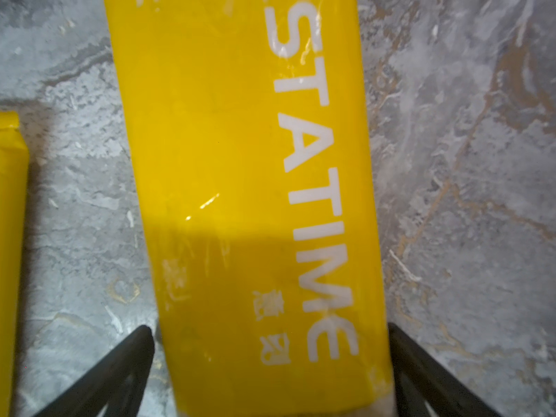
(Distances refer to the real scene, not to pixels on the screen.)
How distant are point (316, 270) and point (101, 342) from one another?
10.0 centimetres

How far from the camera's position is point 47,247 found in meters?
0.10

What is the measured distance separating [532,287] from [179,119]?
14.6cm

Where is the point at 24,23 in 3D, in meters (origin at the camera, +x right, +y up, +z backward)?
(-0.106, 0.073, -0.089)

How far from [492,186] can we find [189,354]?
0.13 metres

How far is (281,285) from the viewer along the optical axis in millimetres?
72

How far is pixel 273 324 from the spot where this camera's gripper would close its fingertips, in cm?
2.7

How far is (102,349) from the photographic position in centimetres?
9.8

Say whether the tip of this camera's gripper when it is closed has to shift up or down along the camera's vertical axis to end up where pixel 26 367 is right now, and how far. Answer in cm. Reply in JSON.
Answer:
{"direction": "down", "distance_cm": 1.8}

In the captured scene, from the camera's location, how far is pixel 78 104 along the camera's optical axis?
9.2 cm

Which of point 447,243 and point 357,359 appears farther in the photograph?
point 447,243

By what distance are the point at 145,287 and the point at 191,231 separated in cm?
4.7

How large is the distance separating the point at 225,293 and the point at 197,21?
0.08 m

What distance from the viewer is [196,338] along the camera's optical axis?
0.07 metres

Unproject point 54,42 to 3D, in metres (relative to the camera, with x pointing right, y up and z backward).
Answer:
(-0.093, 0.065, -0.090)

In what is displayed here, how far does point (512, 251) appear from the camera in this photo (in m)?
0.10

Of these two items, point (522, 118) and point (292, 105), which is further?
point (522, 118)

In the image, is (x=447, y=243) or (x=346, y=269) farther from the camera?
(x=447, y=243)

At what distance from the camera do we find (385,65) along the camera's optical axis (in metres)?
0.09

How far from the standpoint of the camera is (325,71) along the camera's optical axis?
0.07 meters

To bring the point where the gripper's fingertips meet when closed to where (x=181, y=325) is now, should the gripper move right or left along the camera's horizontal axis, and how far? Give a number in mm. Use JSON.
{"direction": "left", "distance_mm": 24}

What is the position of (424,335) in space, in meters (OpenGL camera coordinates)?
(0.060, -0.049, -0.101)

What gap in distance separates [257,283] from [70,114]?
10.2 cm

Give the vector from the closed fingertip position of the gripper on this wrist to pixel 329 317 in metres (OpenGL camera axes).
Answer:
(0.023, 0.017, 0.021)

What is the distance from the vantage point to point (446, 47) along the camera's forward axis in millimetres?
94
